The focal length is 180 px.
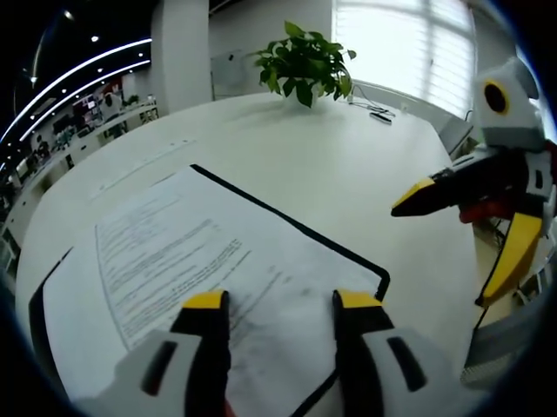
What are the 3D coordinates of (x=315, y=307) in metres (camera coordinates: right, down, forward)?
(0.024, 0.068, 0.111)

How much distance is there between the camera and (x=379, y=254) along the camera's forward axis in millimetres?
157

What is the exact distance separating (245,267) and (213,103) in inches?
38.89

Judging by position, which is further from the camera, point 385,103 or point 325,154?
point 385,103

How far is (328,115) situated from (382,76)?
5.713 ft

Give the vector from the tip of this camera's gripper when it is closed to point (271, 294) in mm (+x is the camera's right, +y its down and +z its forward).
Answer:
(-10, 2, 4)

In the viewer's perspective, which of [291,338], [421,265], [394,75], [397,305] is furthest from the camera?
[394,75]

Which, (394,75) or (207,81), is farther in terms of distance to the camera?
(207,81)

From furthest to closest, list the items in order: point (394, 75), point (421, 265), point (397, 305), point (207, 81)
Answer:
1. point (207, 81)
2. point (394, 75)
3. point (421, 265)
4. point (397, 305)

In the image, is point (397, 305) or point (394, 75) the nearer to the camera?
point (397, 305)

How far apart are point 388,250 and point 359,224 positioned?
4.4 centimetres

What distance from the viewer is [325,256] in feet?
0.47

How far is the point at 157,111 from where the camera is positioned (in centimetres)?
211.3

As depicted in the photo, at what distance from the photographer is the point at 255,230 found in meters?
0.17

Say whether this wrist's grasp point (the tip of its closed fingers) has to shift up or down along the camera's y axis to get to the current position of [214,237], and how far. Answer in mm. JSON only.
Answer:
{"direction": "up", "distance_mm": 32}

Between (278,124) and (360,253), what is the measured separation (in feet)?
1.33

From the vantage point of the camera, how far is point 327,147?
342 mm

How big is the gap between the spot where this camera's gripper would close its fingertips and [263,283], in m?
0.02

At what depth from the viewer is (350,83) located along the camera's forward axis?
1.817 ft

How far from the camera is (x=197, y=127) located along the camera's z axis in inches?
18.41

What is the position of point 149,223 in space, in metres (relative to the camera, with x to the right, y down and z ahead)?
(-0.149, 0.018, 0.169)

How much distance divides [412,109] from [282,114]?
6.043ft

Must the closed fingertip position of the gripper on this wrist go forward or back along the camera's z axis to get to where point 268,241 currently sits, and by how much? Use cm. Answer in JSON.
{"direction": "forward", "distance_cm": 4.1}

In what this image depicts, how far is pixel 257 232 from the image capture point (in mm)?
164

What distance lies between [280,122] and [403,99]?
1.90m

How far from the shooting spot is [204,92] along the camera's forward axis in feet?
7.37

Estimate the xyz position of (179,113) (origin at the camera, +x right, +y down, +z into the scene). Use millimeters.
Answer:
(-498, -469, 717)
